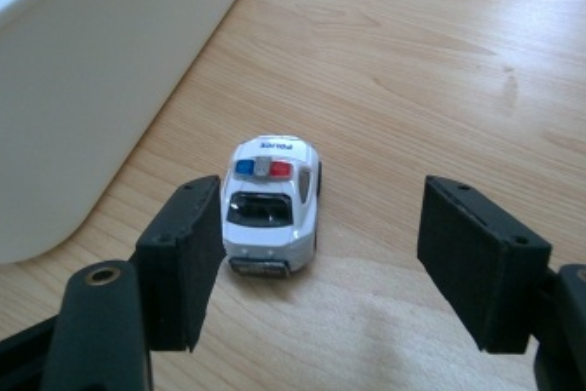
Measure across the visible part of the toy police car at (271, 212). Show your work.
True span ≈ 5.7 cm
Opposite edges: (271, 136), (271, 275)
Span in the image = 275 - 136 = 139 px
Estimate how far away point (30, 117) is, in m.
0.130
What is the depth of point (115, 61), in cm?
16.2
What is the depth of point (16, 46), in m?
0.115
